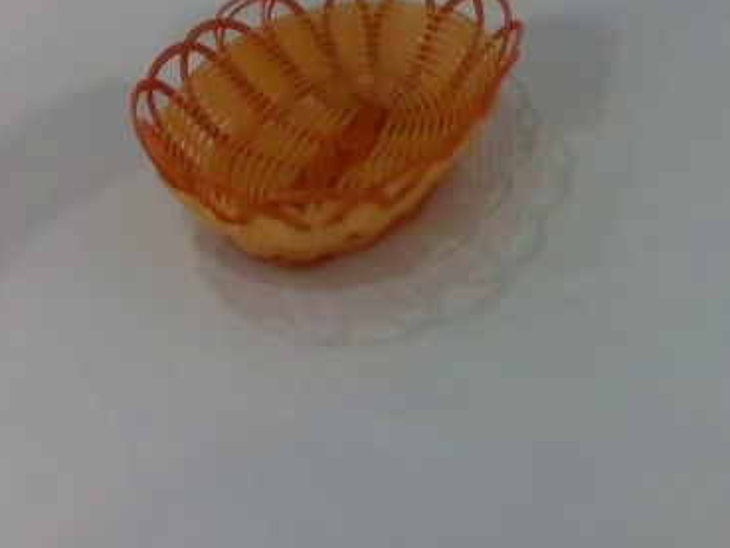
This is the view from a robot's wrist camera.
[request] Estimate how far from the lens the surface at (323, 400) is.
[A] 34.2 cm
[B] 159.5 cm
[C] 73.8 cm
[reply] A
[request] Estimate how far from the lens the surface at (513, 432) is.
[A] 15.9 cm
[B] 3.7 cm
[C] 7.7 cm
[D] 32.7 cm
[reply] D
[request] Estimate how far from the lens the surface at (325, 420) is.
[A] 33.5 cm
[B] 57.8 cm
[C] 19.4 cm
[D] 99.6 cm
[reply] A
[request] Estimate how far from the lens the surface at (541, 444) is.
[A] 32.3 cm
[B] 9.0 cm
[C] 17.0 cm
[D] 4.7 cm
[reply] A
